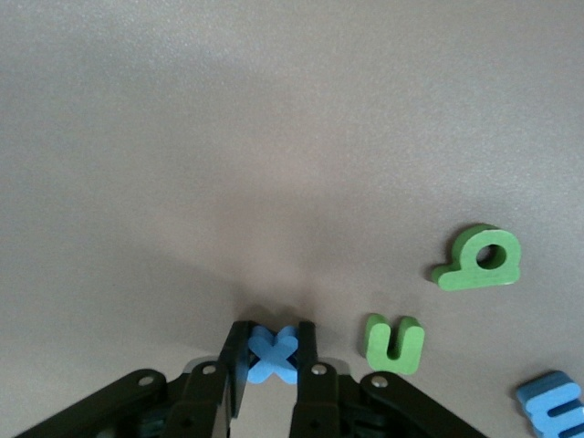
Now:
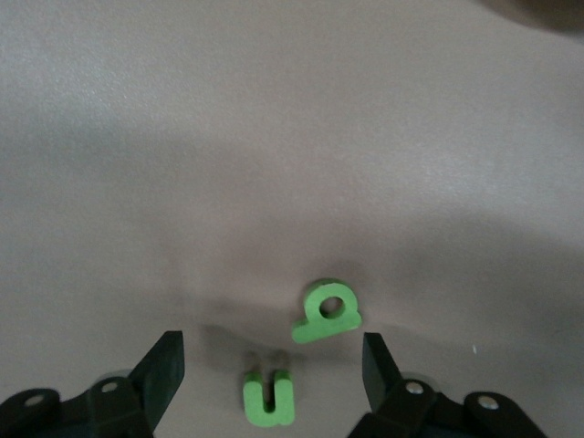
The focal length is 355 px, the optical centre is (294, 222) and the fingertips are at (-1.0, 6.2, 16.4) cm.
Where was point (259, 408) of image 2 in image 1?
[383, 352]
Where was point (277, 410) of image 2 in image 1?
[402, 357]
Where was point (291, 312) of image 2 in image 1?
[437, 255]
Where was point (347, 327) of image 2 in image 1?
[501, 281]
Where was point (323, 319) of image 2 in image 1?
[477, 268]
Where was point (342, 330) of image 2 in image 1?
[495, 284]
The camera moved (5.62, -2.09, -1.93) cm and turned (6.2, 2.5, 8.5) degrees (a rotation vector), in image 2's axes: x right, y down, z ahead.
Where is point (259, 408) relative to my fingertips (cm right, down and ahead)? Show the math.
In image 1: (383, 352)
Lens distortion: small
Without the rotation = (383, 352) rotated by (-6.2, -2.5, -8.5) degrees = (392, 381)
Shift in x = 392 - 259 = 133 px
Pixels from centre = 392 - 294 = 98 px
Depth = (focal length × move right - pixels from centre × move ahead) / shift = (355 × 5.62 - 98 × (-1.93)) / 133 = (1995.1 - (-189.14)) / 133 = 2184.24 / 133 = 16.4 cm
Right of the camera = (x - centre x) × depth / focal length = (259 - 294) × 16.4 / 355 = -1.6 cm
Down from the camera = (y - centre y) × depth / focal length = (408 - 222) × 16.4 / 355 = 8.6 cm
From the fingertips = (right, down, depth) - fingertips = (-1.6, 8.6, 16.4) - (-1.0, 6.2, 16.4) = (-0.6, 2.4, 0.0) cm
Between the fingers? no
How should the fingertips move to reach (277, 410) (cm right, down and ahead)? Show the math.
In image 1: (402, 357)
Lens distortion: small
Without the rotation = (402, 357) rotated by (-6.2, -2.5, -8.5) degrees = (412, 383)
Shift in x = 412 - 277 = 135 px
Pixels from centre = 412 - 294 = 118 px
Depth = (focal length × move right - pixels from centre × move ahead) / shift = (355 × 5.62 - 118 × (-1.93)) / 135 = (1995.1 - (-227.74)) / 135 = 2222.84 / 135 = 16.5 cm
Right of the camera = (x - centre x) × depth / focal length = (277 - 294) × 16.5 / 355 = -0.8 cm
Down from the camera = (y - centre y) × depth / focal length = (410 - 222) × 16.5 / 355 = 8.7 cm
From the fingertips = (right, down, depth) - fingertips = (-0.8, 8.7, 16.5) - (-1.0, 6.2, 16.4) = (0.2, 2.5, 0.1) cm
Between the fingers? no
